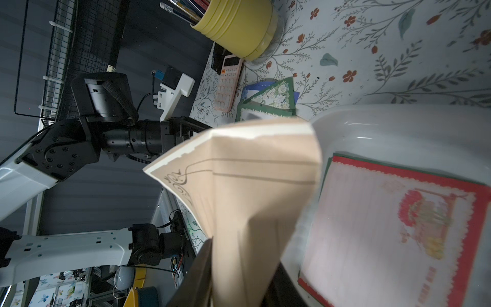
the pink calculator gripper-relative location = Left by 0.7 inches, up by 3.1 inches, forward by 17.1 inches
